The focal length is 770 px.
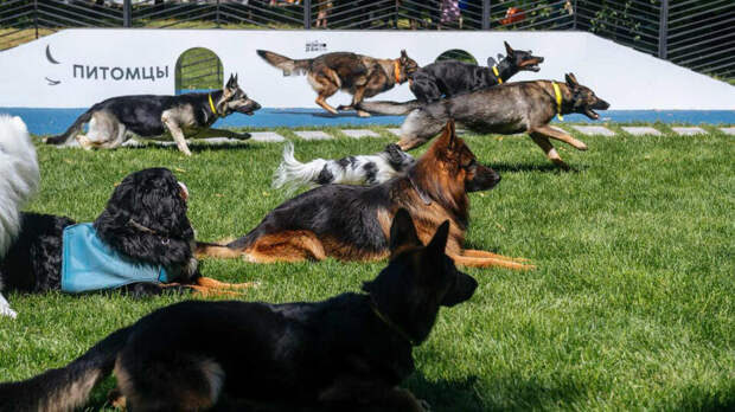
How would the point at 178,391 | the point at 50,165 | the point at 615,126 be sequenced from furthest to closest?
the point at 615,126, the point at 50,165, the point at 178,391

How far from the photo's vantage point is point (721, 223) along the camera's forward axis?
675cm

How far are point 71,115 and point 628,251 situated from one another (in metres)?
11.7

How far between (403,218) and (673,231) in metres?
4.05

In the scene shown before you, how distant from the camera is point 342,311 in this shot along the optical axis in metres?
3.11

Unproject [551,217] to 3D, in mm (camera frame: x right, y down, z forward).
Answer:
(1698, 104, 7102)

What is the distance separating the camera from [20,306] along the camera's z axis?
462 cm

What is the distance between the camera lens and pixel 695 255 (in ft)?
18.8

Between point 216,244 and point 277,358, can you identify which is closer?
point 277,358

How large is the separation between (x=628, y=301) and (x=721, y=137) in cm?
803

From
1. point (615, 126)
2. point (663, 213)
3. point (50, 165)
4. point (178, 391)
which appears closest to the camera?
point (178, 391)

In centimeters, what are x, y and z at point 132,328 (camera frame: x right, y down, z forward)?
(-92, 48, 300)

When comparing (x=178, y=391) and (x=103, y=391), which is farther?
(x=103, y=391)

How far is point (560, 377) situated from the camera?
11.7 feet

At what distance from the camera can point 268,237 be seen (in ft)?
18.8

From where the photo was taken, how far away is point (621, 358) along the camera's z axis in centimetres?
380

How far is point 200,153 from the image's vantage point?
34.9 feet

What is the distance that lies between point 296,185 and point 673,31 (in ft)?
53.1

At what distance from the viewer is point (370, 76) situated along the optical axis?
15.7m

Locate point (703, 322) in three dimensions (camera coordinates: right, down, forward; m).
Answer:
(1.85, 0.64, 4.24)

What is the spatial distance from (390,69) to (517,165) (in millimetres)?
6546

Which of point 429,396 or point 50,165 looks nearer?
point 429,396

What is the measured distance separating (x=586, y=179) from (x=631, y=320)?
476 cm
